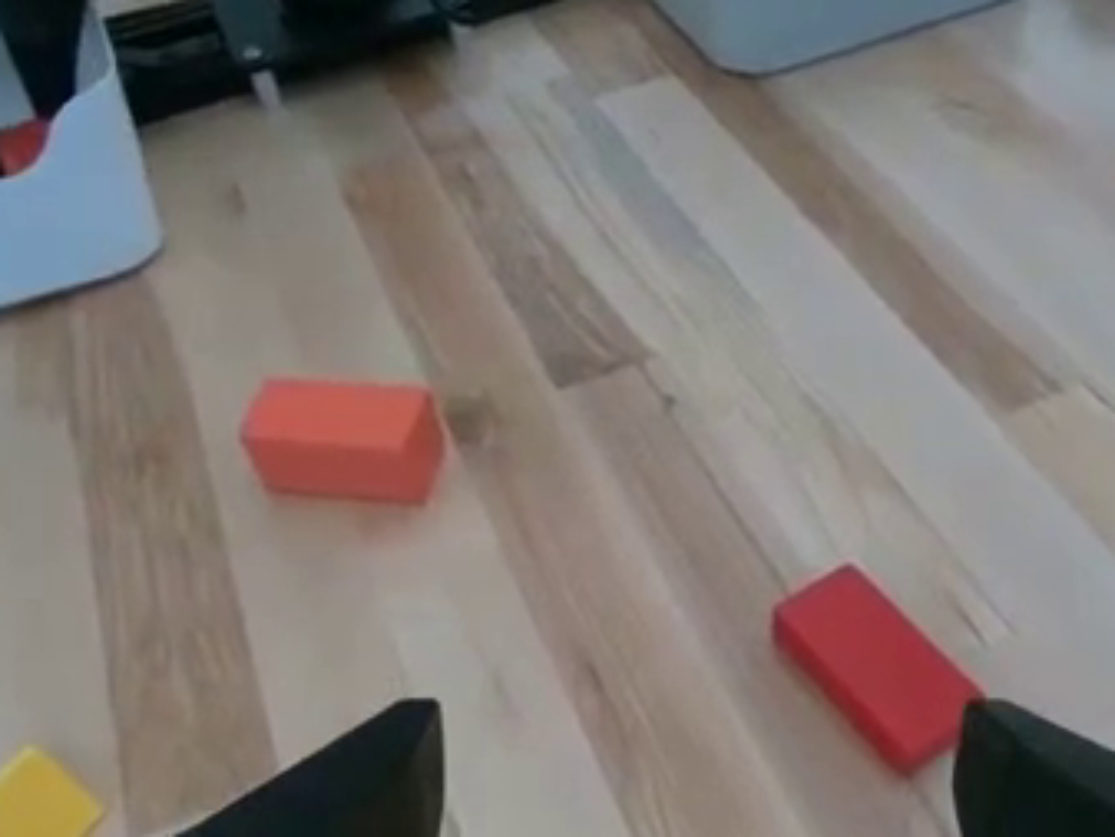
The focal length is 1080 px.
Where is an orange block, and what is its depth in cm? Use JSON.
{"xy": [345, 435], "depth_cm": 36.3}
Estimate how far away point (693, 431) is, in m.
0.39
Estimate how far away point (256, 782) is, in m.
0.32
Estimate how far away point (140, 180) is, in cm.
45.1
